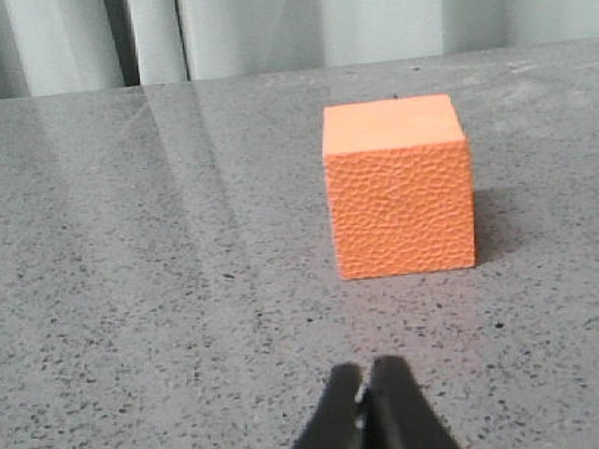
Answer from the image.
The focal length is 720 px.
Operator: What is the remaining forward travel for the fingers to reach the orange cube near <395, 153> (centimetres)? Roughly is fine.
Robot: 18 cm
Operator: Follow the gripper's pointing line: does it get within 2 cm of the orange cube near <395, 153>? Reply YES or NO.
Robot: YES
